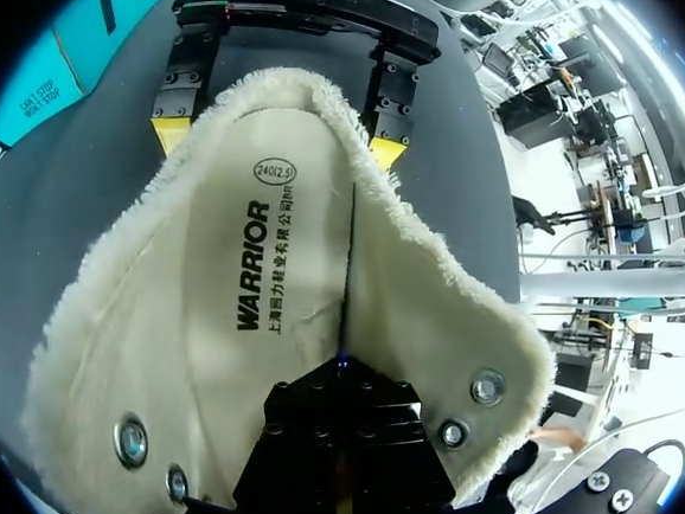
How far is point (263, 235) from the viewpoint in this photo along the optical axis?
0.092 metres

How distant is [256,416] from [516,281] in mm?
234

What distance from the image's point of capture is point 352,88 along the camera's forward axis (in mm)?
146

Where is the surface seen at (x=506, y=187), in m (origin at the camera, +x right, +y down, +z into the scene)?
(0.165, -0.072, 0.206)

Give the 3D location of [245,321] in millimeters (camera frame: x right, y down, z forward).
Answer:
(-37, 25, 89)

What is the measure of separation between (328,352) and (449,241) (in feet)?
0.369

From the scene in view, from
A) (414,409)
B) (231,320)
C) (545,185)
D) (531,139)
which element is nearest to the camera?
(414,409)

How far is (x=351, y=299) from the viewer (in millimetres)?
101

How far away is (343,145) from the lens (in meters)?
0.093

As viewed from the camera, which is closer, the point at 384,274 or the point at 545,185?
the point at 384,274

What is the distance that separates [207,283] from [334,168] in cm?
6.7

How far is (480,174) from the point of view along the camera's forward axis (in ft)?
0.615

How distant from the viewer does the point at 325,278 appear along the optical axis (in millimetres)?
100

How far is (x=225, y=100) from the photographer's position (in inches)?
2.78

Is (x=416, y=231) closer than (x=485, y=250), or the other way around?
(x=416, y=231)

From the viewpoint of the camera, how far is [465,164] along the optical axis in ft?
0.591

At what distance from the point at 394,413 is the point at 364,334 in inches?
1.40

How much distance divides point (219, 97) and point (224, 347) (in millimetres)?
95

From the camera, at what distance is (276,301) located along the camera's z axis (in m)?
0.093

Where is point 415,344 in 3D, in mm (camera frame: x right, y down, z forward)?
(24, 28, 76)

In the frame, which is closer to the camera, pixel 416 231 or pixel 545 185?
pixel 416 231

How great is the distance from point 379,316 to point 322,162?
6.4 centimetres

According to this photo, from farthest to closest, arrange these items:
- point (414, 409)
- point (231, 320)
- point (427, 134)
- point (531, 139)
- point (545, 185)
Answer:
point (545, 185) → point (531, 139) → point (427, 134) → point (231, 320) → point (414, 409)
